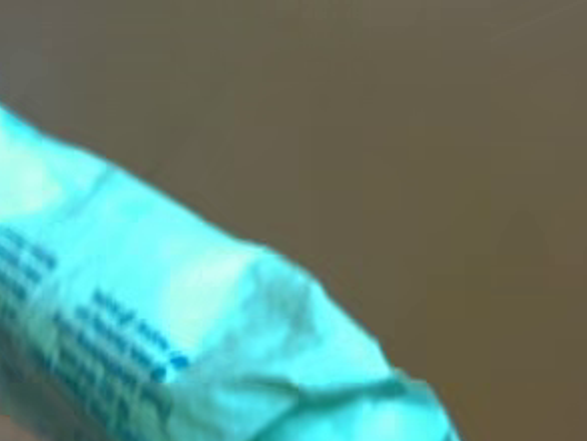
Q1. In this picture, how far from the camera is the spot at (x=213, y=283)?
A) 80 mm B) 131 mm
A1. A)

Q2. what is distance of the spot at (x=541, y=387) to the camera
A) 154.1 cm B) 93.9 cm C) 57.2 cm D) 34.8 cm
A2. C)

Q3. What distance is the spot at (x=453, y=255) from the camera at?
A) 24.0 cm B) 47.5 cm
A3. B)

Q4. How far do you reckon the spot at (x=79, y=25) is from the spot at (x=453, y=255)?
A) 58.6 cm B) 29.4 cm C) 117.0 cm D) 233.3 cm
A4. B)

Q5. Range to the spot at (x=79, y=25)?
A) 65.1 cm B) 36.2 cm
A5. B)

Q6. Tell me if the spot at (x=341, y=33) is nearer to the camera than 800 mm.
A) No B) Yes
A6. B)

